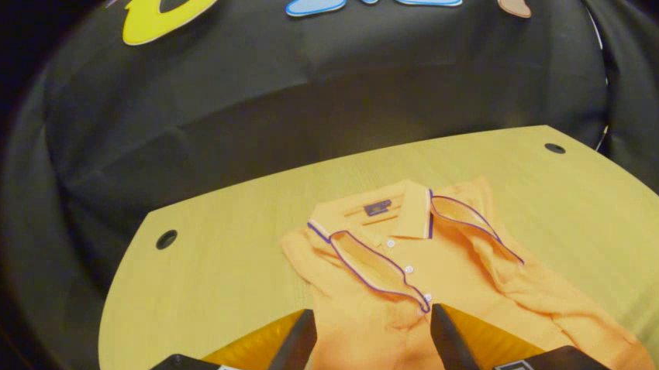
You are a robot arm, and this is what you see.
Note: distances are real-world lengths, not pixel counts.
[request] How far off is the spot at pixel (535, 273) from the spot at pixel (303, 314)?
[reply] 21.5 cm.
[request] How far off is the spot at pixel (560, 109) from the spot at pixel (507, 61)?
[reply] 28.9 cm.
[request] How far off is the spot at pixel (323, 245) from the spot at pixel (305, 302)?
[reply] 7.3 cm.
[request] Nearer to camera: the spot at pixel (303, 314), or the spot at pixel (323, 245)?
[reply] The spot at pixel (303, 314).
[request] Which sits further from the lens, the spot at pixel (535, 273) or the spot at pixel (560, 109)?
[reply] The spot at pixel (560, 109).
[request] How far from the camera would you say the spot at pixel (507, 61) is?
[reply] 43.0 cm.
